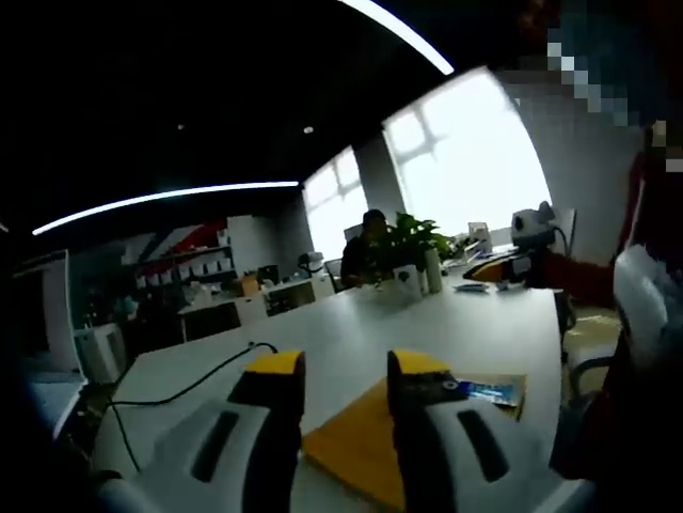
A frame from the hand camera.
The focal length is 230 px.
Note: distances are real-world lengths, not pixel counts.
How far off is the spot at (385, 166) from the spot at (184, 255)? Use a full sentence.
=> The real-world distance between the spot at (184, 255) and the spot at (385, 166) is approximately 468 cm.
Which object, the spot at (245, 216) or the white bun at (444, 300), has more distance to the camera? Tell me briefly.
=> This photo doesn't show any white bun.
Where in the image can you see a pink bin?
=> I can't tell, because I don't see any pink bin.
